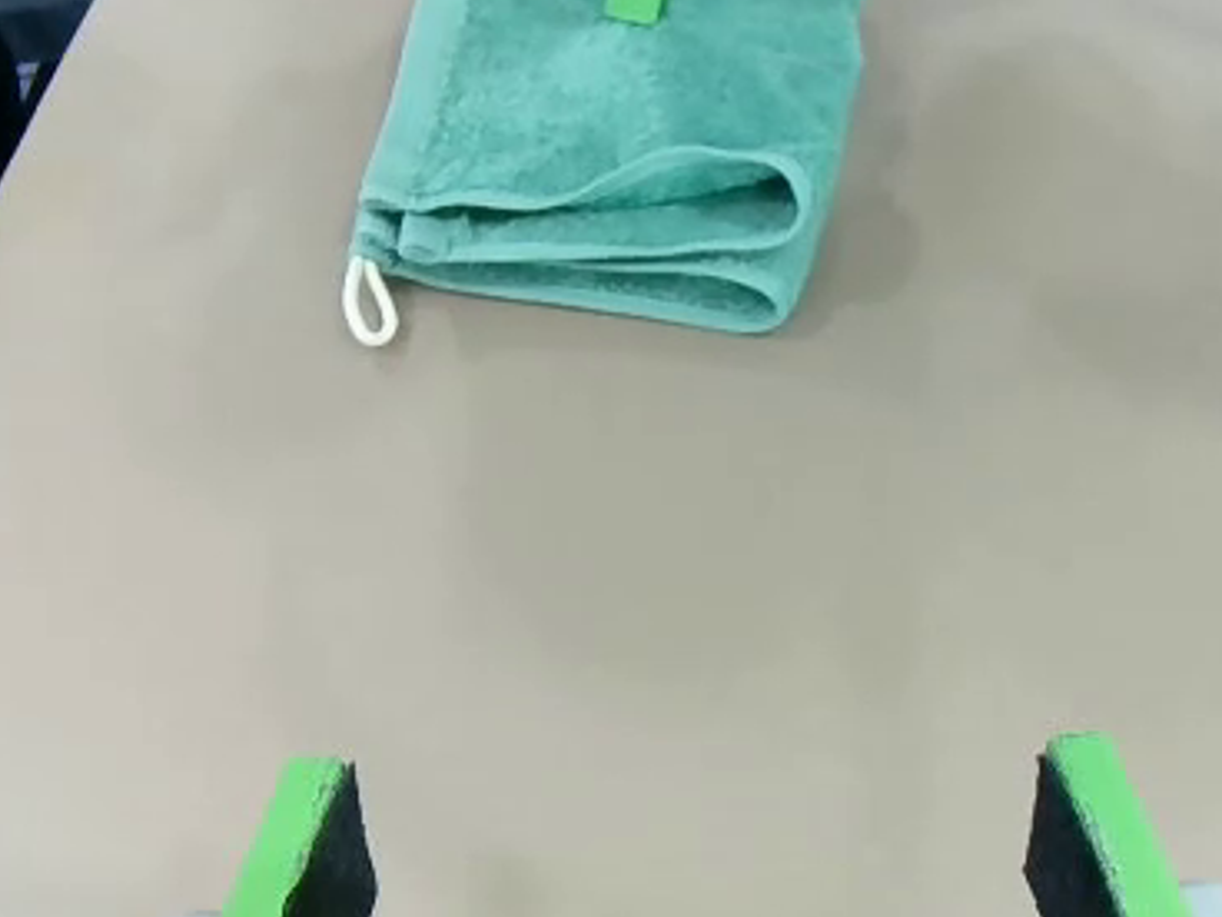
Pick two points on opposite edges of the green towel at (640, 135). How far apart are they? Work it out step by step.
Actual size ≈ 17.4 cm
Edge pixels: (388, 111), (841, 155)
Apparent size = √((841 - 388)² + (155 - 111)²) = 455 px
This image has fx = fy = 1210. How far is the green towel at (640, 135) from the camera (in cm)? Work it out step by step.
Depth = focal length × actual size / apparent size = 1210 × 17.4 / 455 = 46.3 cm
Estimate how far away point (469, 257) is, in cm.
41.4
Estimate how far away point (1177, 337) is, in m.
0.425
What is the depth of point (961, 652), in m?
0.370
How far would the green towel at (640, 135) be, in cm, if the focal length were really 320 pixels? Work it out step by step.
Depth = focal length × actual size / apparent size = 320 × 17.4 / 455 = 12.2 cm
